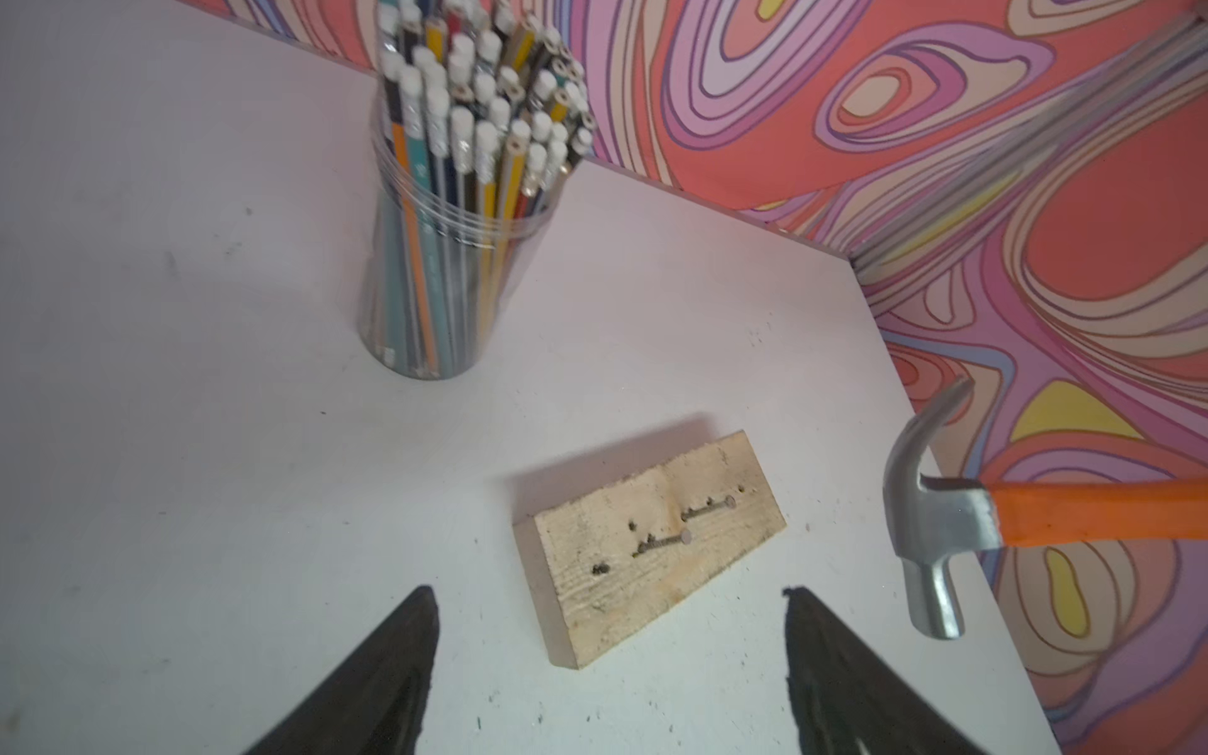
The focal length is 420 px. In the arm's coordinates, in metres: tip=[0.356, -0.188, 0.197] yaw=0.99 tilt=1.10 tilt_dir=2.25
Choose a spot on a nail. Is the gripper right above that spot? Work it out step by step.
Nail: at (652, 543)
Spot straight below the gripper: (432, 631)
Offset right in the picture ≈ 0.109 m
Offset up in the picture ≈ 0.044 m
Picture right, in the arm's axes = (cos(yaw), sin(yaw)) = (cos(0.99), sin(0.99)) = (0.549, 0.836)
Picture up, in the arm's axes = (-sin(yaw), cos(yaw)) = (-0.836, 0.549)
Move = offset right × picture right + offset up × picture up = 0.109 × (0.549, 0.836) + 0.044 × (-0.836, 0.549) = (0.023, 0.115) m
Target = tip + move = (0.356, -0.188) + (0.023, 0.115) = (0.379, -0.073) m
Length of the move = √(0.023² + 0.115²) = 0.117 m
Lined up (within 0.02 m)? 0.117 ≥ 0.02, so no
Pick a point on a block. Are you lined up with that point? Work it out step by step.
Block: at (601, 588)
Spot straight below the gripper: (432, 631)
Offset right in the picture ≈ 0.081 m
Offset up in the picture ≈ 0.020 m
Picture right, in the arm's axes = (cos(yaw), sin(yaw)) = (cos(0.99), sin(0.99)) = (0.549, 0.836)
Picture up, in the arm's axes = (-sin(yaw), cos(yaw)) = (-0.836, 0.549)
Move = offset right × picture right + offset up × picture up = 0.081 × (0.549, 0.836) + 0.020 × (-0.836, 0.549) = (0.028, 0.079) m
Target = tip + move = (0.356, -0.188) + (0.028, 0.079) = (0.384, -0.109) m
Length of the move = √(0.028² + 0.079²) = 0.084 m
Lined up (within 0.02 m)? 0.084 ≥ 0.02, so no
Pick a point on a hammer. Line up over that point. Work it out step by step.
Hammer: at (945, 514)
Spot straight below the gripper: (432, 631)
Offset right in the picture ≈ 0.174 m
Offset up in the picture ≈ 0.040 m
Picture right, in the arm's axes = (cos(yaw), sin(yaw)) = (cos(0.99), sin(0.99)) = (0.549, 0.836)
Picture up, in the arm's axes = (-sin(yaw), cos(yaw)) = (-0.836, 0.549)
Move = offset right × picture right + offset up × picture up = 0.174 × (0.549, 0.836) + 0.040 × (-0.836, 0.549) = (0.062, 0.167) m
Target = tip + move = (0.356, -0.188) + (0.062, 0.167) = (0.418, -0.021) m
Length of the move = √(0.062² + 0.167²) = 0.178 m
Lined up already (within 0.02 m)? 0.178 ≥ 0.02, so no
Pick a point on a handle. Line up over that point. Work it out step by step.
Handle: at (1046, 514)
Spot straight below the gripper: (432, 631)
Offset right in the picture ≈ 0.198 m
Offset up in the picture ≈ 0.037 m
Picture right, in the arm's axes = (cos(yaw), sin(yaw)) = (cos(0.99), sin(0.99)) = (0.549, 0.836)
Picture up, in the arm's axes = (-sin(yaw), cos(yaw)) = (-0.836, 0.549)
Move = offset right × picture right + offset up × picture up = 0.198 × (0.549, 0.836) + 0.037 × (-0.836, 0.549) = (0.078, 0.186) m
Target = tip + move = (0.356, -0.188) + (0.078, 0.186) = (0.434, -0.002) m
Length of the move = √(0.078² + 0.186²) = 0.202 m
Lined up already (within 0.02 m)? 0.202 ≥ 0.02, so no
